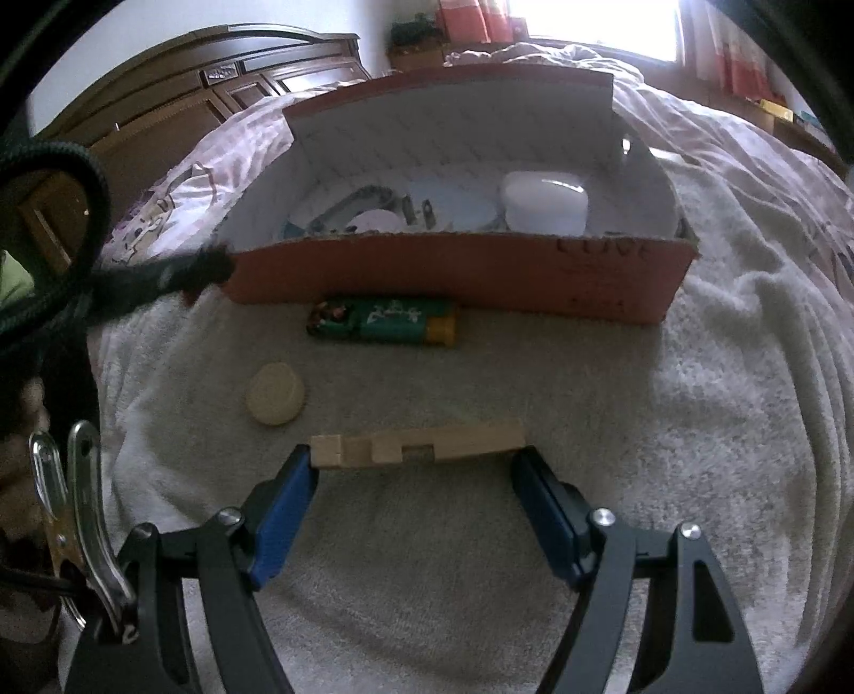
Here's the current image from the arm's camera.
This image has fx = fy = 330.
### After rotating the image 180 degrees, is the cream round cap near (275,401) on the left or right of the white jar?
right

### When the cream round cap near (275,401) is spotted after the white jar during a straight side-to-side glance across the photo, toward which side, right or left, is the glance moving?
left

### If the image were flipped top to bottom before planning, on which side, left or right, would the white towel near (666,454) appear?
right

